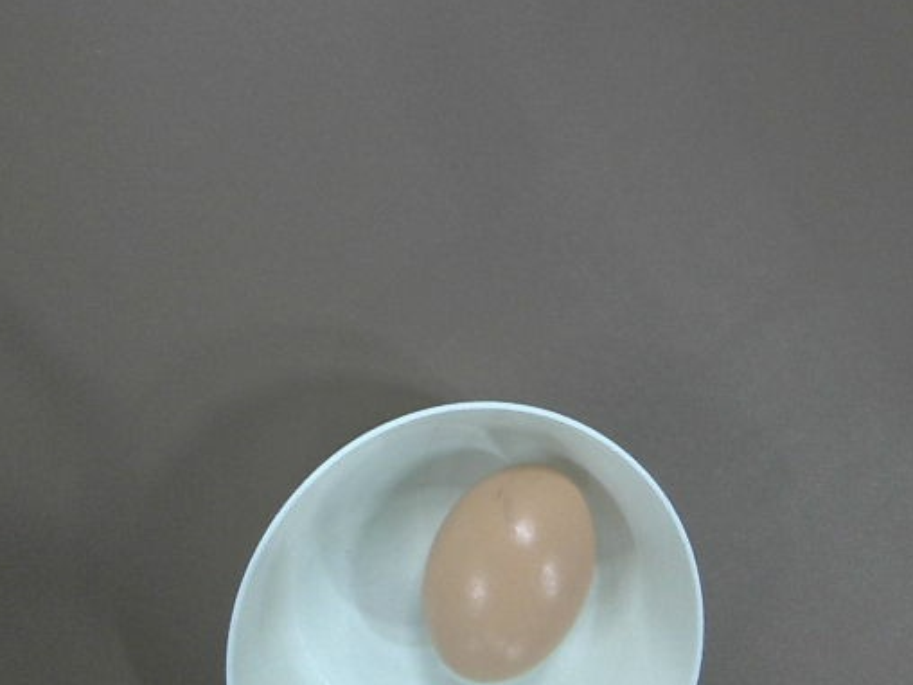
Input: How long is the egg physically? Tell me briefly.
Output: Maybe 58 mm.
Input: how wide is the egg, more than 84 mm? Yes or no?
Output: No.
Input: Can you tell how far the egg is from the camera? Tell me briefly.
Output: 214 mm from the camera.
